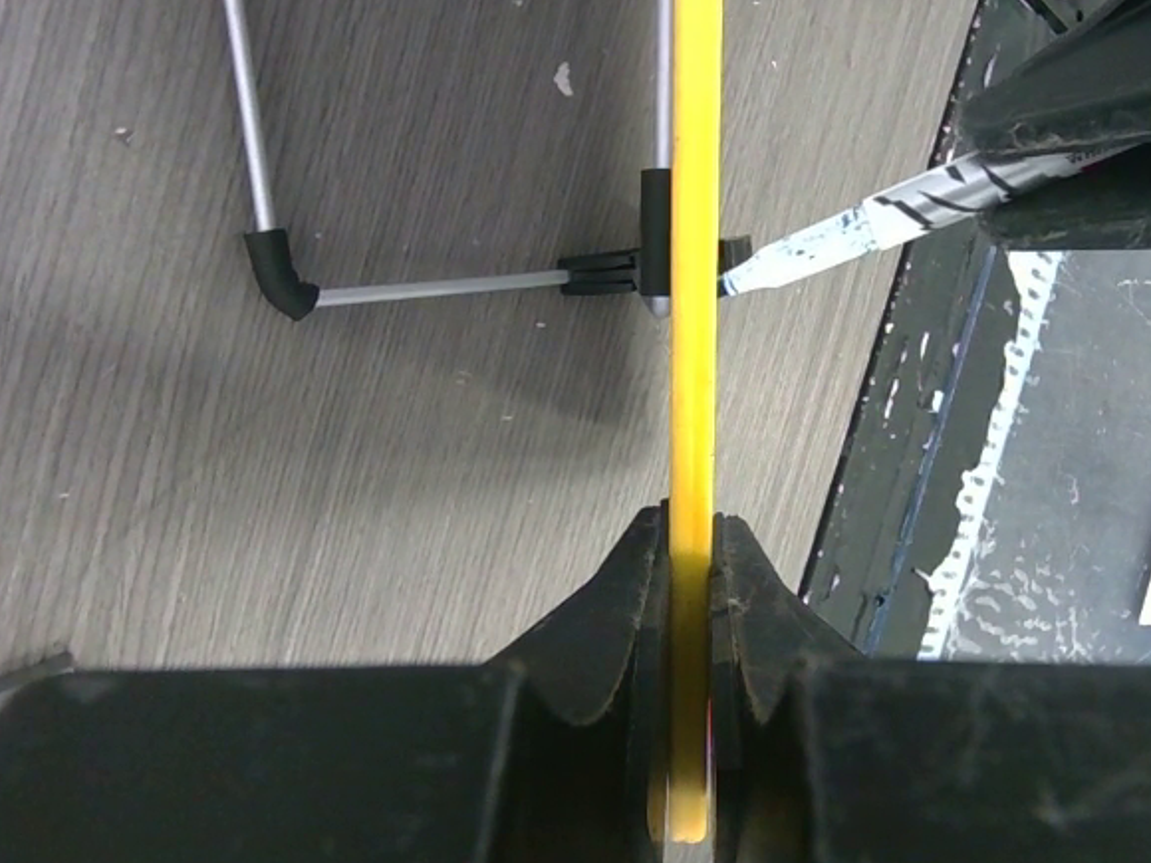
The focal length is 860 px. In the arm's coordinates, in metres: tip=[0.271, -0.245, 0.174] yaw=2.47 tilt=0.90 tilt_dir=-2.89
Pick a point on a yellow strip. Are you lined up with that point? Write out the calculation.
Yellow strip: pixel (691, 157)
Where the gripper would land if lowered straight down: (392, 403)
Offset right in the picture ≈ -0.020 m (as if seen from straight overhead; perspective puts the point's pixel right of the landing spot)
Offset up in the picture ≈ 0.058 m
Picture right, in the arm's axes = (cos(yaw), sin(yaw)) = (cos(2.47), sin(2.47)) = (-0.783, 0.622)
Picture up, in the arm's axes = (-sin(yaw), cos(yaw)) = (-0.622, -0.783)
Move = offset right × picture right + offset up × picture up = -0.020 × (-0.783, 0.622) + 0.058 × (-0.622, -0.783) = (-0.020, -0.058) m
New position = tip + move = (0.271, -0.245) + (-0.020, -0.058) = (0.251, -0.303) m
Distance to move = √((-0.020)² + (-0.058)²) = 0.061 m
Lined up (within 0.02 m)? 0.061 ≥ 0.02, so no
